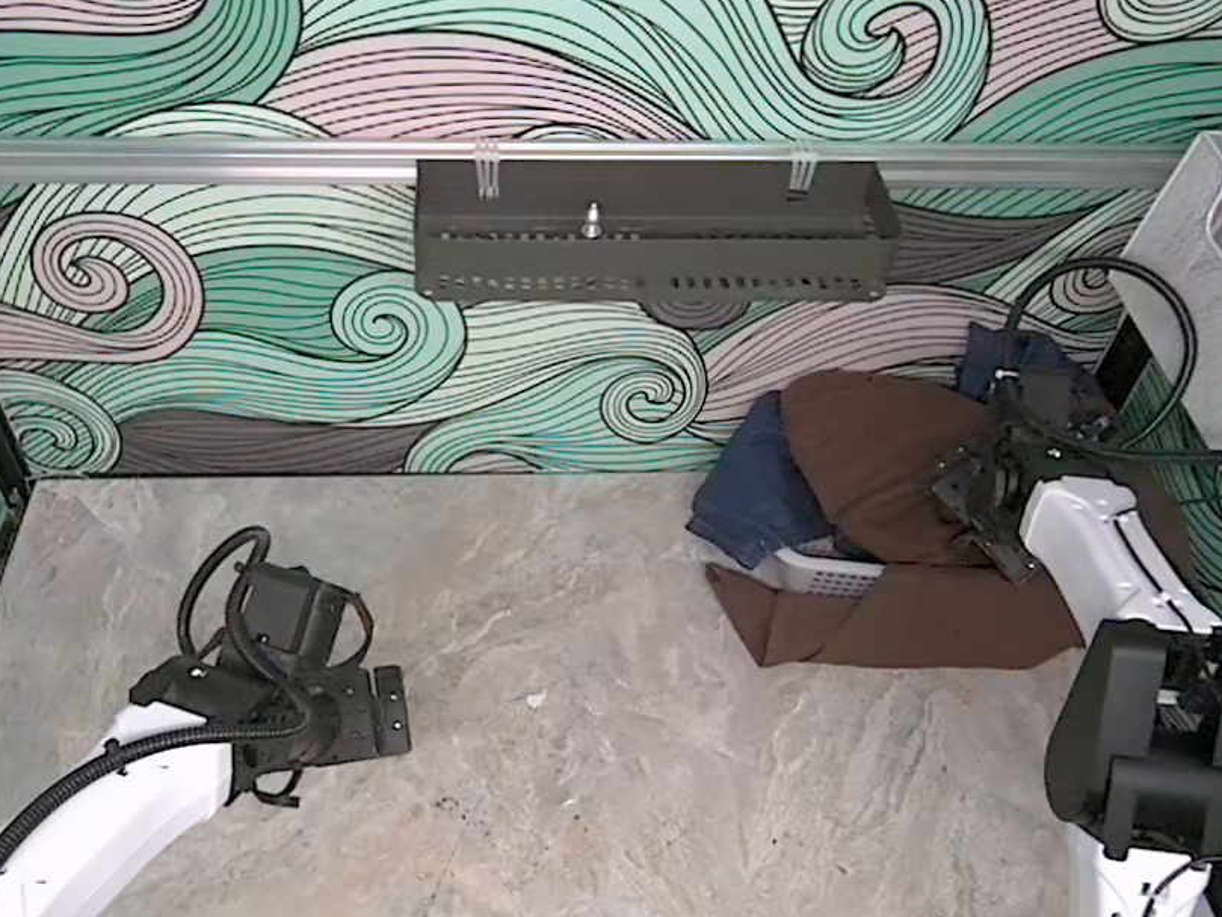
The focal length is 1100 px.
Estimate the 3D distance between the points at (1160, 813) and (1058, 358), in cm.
65.9
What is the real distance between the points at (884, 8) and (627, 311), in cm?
36.2
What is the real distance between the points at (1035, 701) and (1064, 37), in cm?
59.0
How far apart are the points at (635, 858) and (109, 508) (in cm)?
69.2
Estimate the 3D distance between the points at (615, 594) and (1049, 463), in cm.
45.8
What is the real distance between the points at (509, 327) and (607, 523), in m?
0.239
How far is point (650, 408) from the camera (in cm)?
123.7
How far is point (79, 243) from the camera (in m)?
1.067
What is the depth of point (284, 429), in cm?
125.5
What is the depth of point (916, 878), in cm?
94.2
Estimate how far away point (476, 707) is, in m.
1.055
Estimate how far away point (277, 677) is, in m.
0.670
